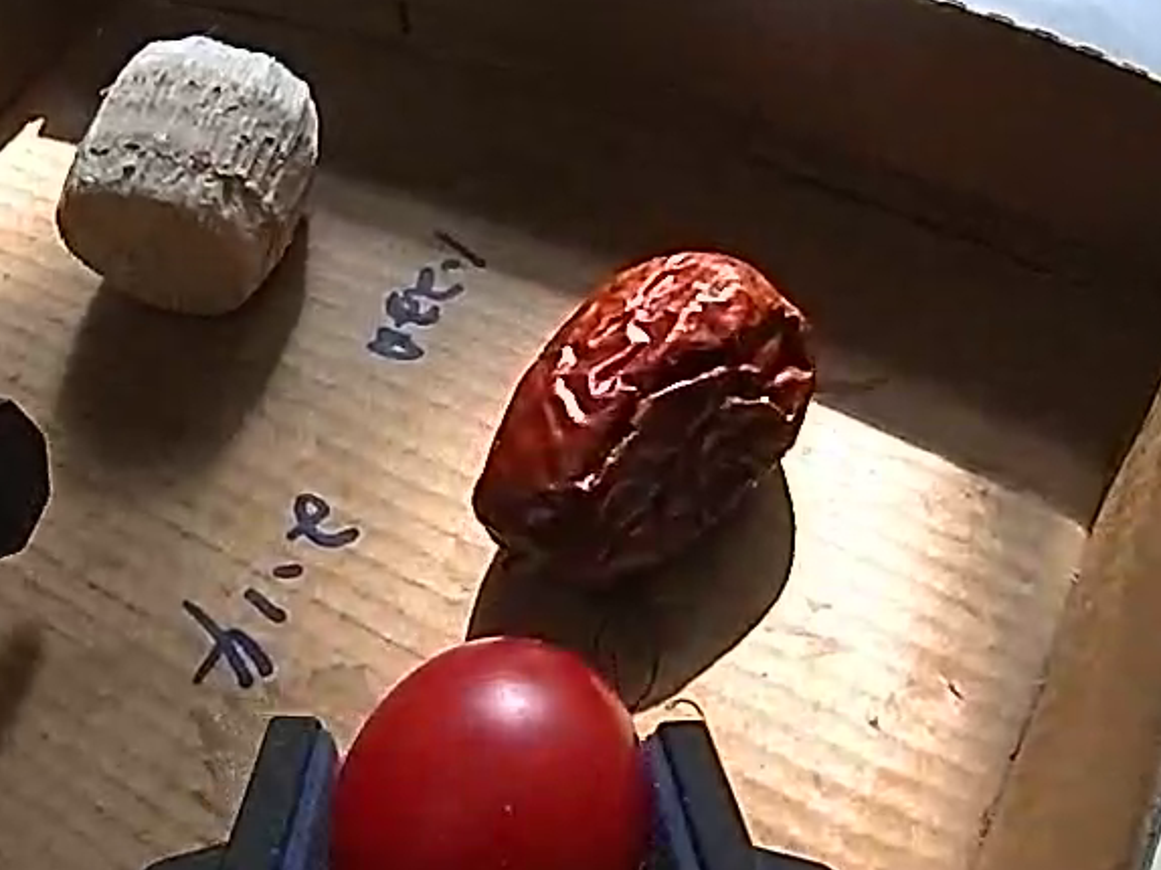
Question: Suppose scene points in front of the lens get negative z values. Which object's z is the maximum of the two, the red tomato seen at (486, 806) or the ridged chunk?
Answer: The red tomato.

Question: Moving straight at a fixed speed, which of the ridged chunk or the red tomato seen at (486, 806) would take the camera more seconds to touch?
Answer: The ridged chunk.

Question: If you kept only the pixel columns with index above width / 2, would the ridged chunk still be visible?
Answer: No.

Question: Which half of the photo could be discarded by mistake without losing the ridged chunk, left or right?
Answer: Right.

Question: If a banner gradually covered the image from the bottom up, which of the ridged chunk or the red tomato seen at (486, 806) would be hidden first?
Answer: The red tomato.

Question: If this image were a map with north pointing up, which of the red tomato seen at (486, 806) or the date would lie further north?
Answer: The date.

